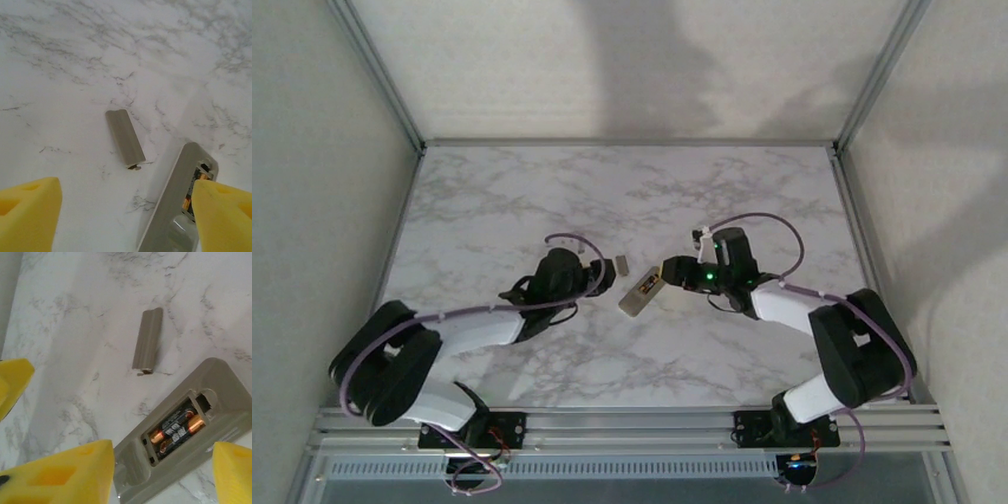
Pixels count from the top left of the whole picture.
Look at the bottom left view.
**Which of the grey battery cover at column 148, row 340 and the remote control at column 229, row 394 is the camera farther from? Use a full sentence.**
Depth comparison of the grey battery cover at column 148, row 340 and the remote control at column 229, row 394: the farther is the grey battery cover.

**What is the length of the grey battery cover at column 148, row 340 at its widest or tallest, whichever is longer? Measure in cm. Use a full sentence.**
The span of the grey battery cover at column 148, row 340 along its longest direction is 5.8 cm.

